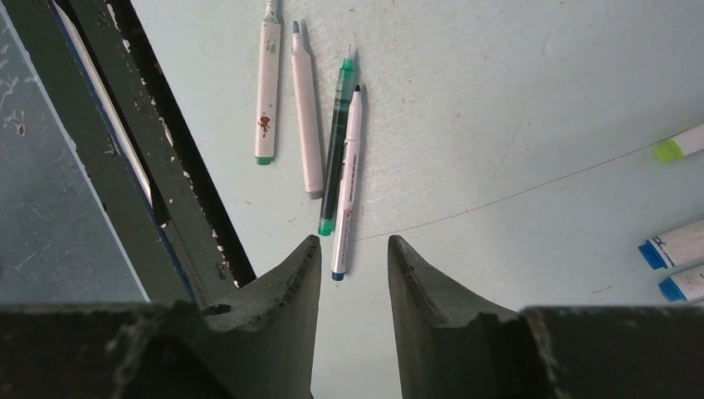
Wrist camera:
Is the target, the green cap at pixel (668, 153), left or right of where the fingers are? Right
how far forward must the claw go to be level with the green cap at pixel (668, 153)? 4 centimeters
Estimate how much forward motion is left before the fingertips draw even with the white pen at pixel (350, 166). 8 centimeters
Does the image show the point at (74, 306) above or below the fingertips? Below
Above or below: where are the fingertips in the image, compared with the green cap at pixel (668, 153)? Below
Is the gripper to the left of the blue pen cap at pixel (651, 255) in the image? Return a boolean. True
